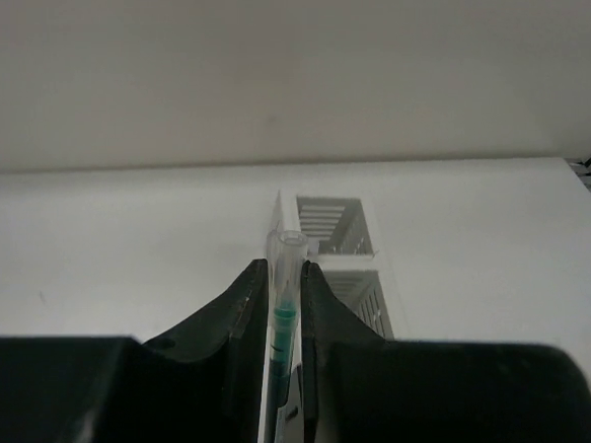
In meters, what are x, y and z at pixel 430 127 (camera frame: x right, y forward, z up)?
(0.219, 0.641, 0.153)

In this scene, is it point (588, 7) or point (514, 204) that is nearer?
point (588, 7)

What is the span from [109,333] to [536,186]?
2.417ft

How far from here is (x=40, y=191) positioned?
1.731 ft

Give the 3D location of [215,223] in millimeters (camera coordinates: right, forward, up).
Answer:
(-110, 548, -3)

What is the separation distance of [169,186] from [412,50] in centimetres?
37.7

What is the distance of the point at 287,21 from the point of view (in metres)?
0.441

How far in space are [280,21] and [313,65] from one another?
0.074 metres

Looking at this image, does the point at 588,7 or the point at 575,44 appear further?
the point at 575,44

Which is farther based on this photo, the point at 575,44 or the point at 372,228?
the point at 575,44

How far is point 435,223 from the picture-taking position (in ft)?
2.039

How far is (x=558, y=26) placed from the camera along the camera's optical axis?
0.526m

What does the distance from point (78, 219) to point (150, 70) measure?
21.4cm

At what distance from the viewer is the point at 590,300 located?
0.587 m

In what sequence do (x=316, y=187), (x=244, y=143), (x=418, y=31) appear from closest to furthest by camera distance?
(x=418, y=31) → (x=244, y=143) → (x=316, y=187)

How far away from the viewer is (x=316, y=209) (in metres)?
0.451

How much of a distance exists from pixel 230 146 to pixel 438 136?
1.135ft

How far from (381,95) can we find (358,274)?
0.290 m

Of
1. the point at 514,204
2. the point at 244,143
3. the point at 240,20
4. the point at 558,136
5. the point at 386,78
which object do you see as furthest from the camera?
the point at 558,136

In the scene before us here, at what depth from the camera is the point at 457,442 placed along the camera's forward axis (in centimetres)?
2.9

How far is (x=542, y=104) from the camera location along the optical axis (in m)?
0.654

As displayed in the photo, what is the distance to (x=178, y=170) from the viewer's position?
0.590 metres

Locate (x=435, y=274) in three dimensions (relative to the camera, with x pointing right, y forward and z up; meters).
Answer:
(0.200, 0.564, -0.076)
